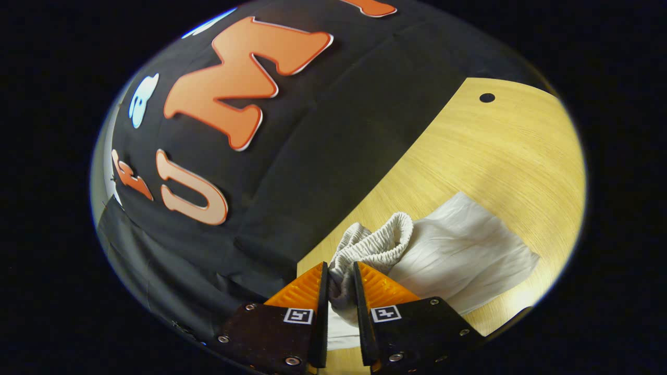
camera to the ruched waist at x=372, y=242 distance pls
approx. 15.3 centimeters

camera to the spot at x=296, y=109 distance pls
approx. 29.3 centimeters

camera to the spot at x=331, y=75 distance pls
approx. 25.9 centimeters

camera to the spot at x=215, y=133 distance pls
approx. 28.0 centimeters

camera to the spot at x=278, y=104 distance pls
approx. 27.8 centimeters

camera to the spot at x=361, y=256 distance pls
approx. 14.9 centimeters

Which is the far one, the spot at x=272, y=213 or the spot at x=402, y=83?
the spot at x=272, y=213

